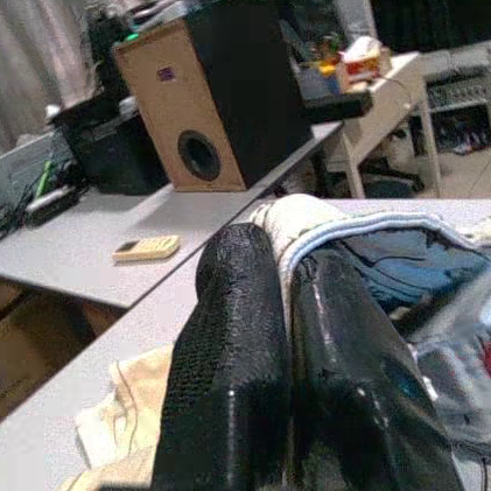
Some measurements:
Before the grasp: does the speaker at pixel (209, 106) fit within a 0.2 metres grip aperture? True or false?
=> false
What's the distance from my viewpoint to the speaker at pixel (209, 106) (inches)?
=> 33.0 inches
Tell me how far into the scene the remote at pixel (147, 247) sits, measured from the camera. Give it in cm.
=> 78.3 centimetres
